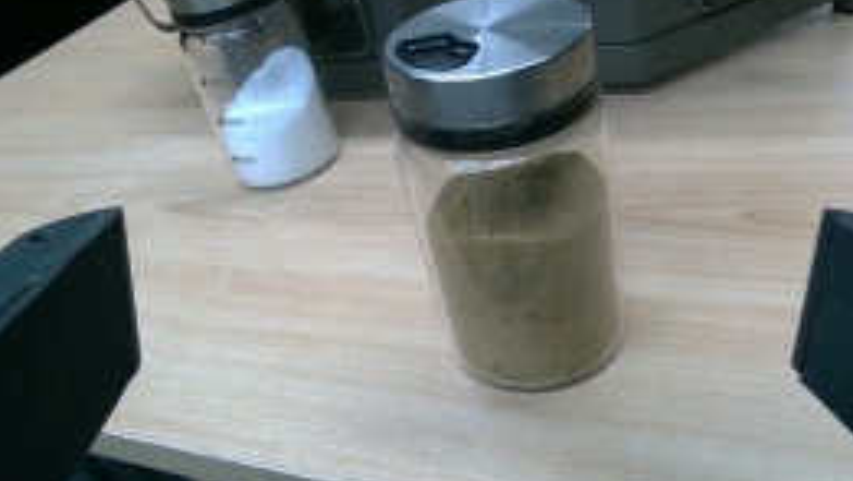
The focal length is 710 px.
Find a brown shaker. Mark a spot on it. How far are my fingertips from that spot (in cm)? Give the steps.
Where the fingertips would meet: pixel (456, 228), depth: about 11.2 cm
Brown shaker: pixel (511, 201), depth: about 22.3 cm
Ahead = object depth - fingertip depth = 22.3 - 11.2 = 11.1 cm
Right of the fingertips: about 2.6 cm
Down from the fingertips: about -0.2 cm
Straight-line distance = sqrt(ahead^2 + right^2 + down^2) = sqrt(11.1^2 + 2.6^2 + (-0.2)^2) = 11.4 cm
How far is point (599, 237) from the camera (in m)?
0.242
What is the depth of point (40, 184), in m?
0.512
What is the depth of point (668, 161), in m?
0.366
